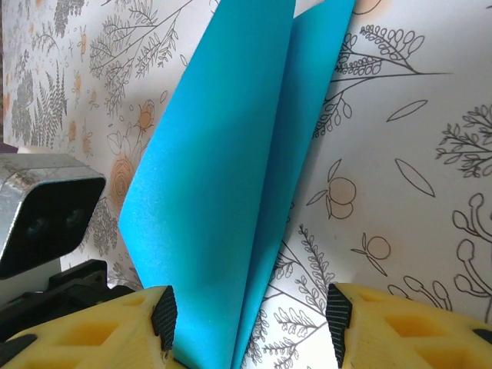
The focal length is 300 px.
**The gripper must shift which way to line up with the long blue strip @ x=188, y=218, left or right?**
From what I can see, left.

**Estimate how much forward motion is left before the fingertips come level with the long blue strip @ x=188, y=218.**
Around 0.7 in forward.

**Would the jaws have to travel up or down in the wrist-cam image to be aimed directly at the long blue strip @ x=188, y=218?**
Up, as the camera sees it.

